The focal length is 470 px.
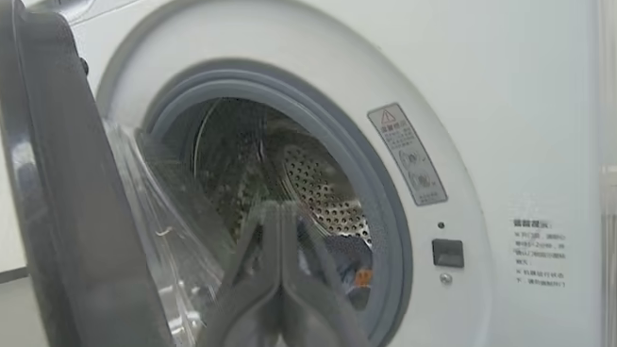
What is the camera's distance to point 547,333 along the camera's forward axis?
318mm

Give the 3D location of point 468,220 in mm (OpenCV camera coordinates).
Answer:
(113, 34, 344)

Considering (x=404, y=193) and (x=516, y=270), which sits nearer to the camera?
(x=516, y=270)

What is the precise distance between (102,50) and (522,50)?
0.393 metres

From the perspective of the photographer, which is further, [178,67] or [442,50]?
[178,67]

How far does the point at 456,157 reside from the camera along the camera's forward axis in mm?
334

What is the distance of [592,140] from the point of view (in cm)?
27.4

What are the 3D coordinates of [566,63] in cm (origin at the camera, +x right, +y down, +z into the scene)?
(14.2, -6.1, 26.9)

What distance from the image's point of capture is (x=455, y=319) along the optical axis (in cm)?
37.1

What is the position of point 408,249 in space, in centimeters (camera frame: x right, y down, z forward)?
(7.8, 6.1, 37.7)

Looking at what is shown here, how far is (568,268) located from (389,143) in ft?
0.470

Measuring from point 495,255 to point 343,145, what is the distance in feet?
0.453

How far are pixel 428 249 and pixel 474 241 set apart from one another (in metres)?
0.036

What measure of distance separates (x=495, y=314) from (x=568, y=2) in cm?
20.7

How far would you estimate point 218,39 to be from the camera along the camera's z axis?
0.410 meters

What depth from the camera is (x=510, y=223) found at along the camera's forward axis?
312 mm

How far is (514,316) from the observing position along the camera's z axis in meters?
0.329

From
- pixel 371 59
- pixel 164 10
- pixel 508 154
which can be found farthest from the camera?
pixel 164 10

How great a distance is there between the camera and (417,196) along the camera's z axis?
362mm

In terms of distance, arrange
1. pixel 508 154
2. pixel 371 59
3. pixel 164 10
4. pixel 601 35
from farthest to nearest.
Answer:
pixel 164 10 > pixel 371 59 > pixel 508 154 > pixel 601 35

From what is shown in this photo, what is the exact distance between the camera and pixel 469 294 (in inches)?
14.12

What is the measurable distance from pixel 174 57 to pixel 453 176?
28.2 cm

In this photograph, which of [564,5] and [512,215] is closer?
[564,5]
